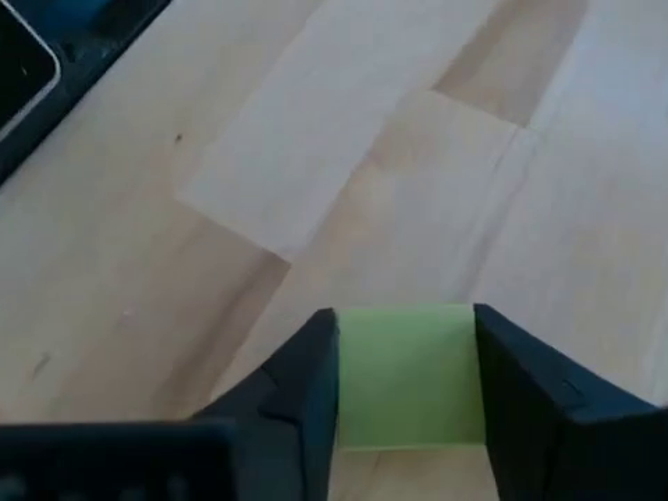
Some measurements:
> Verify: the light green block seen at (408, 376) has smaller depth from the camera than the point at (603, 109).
yes
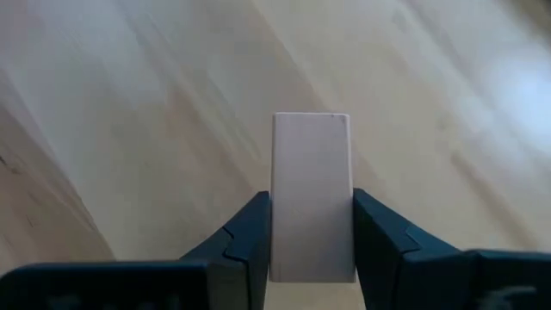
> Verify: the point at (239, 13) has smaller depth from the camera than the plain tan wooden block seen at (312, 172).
no
